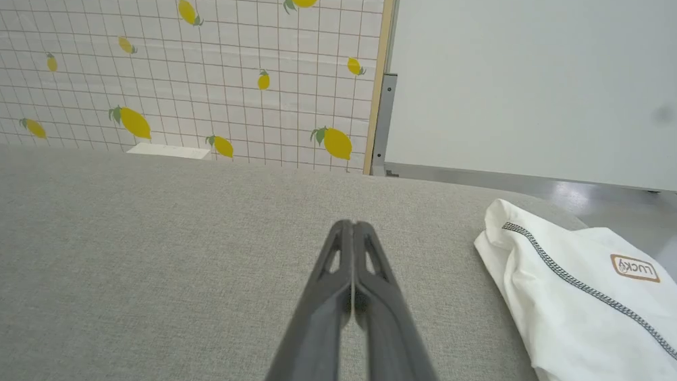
The point at column 285, row 227 appears at a camera distance of 32.6 cm.
The estimated distance from the point at column 490, row 142 to the point at column 40, row 276 is 114.4 cm.
As for the point at column 490, row 142 and the point at column 174, row 117, the farther away is the point at column 490, row 142.
The estimated distance from the point at column 547, row 172 to the point at column 174, row 117 is 121.5 cm.
In camera coordinates, the point at column 40, row 276 has a depth of 24.8 cm.
The distance separating the point at column 278, row 44 and the point at column 50, row 209 is roughly 65.3 cm.
